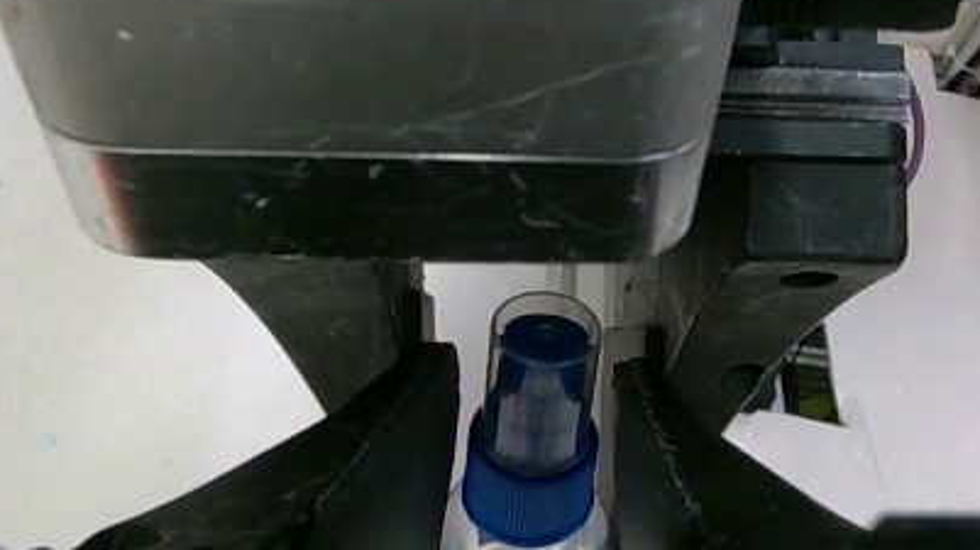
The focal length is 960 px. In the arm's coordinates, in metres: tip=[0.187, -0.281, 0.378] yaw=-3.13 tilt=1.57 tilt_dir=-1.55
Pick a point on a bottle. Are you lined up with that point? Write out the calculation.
Bottle: at (524, 543)
Where the gripper would land if lowered straight down: (525, 372)
Gap right in the picture ≈ 0.005 m
Gap up in the picture ≈ -0.015 m
Picture right, in the arm's axes = (cos(yaw), sin(yaw)) = (cos(-3.13), sin(-3.13)) = (-1.000, -0.012)
Picture up, in the arm's axes = (-sin(yaw), cos(yaw)) = (0.012, -1.000)
Move = gap right × picture right + gap up × picture up = 0.005 × (-1.000, -0.012) + (-0.015) × (0.012, -1.000) = (-0.005, 0.015) m
Goal = tip + move = (0.187, -0.281) + (-0.005, 0.015) = (0.182, -0.266) m
Length of the move = √((-0.005)² + 0.015²) = 0.016 m
Lined up (within 0.02 m)? 0.016 < 0.02, so yes
